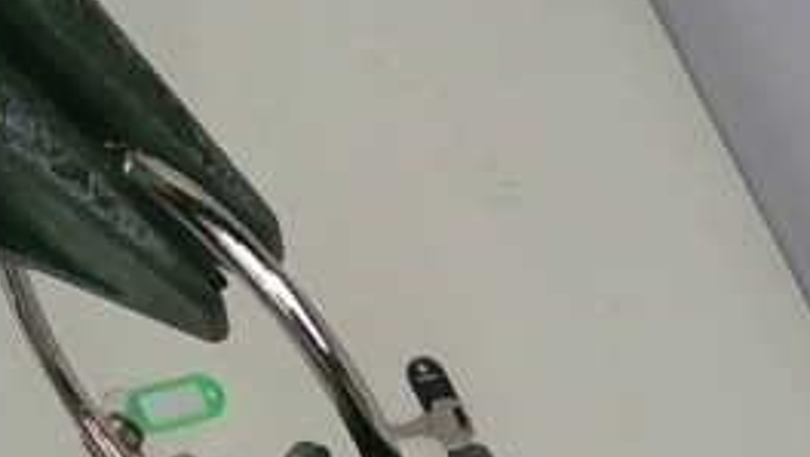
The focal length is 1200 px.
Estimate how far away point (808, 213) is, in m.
0.847
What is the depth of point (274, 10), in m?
0.713
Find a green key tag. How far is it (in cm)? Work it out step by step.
Position in the image: (176, 403)
Opposite edges: (126, 416), (221, 392)
Size in the image = √((221 - 126)² + (416 - 392)²) = 98 px
Real size ≈ 4.5 cm
Depth = focal length · real size / size in the image = 1200 · 4.5 / 98 = 55.1 cm
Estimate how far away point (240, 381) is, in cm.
55.9
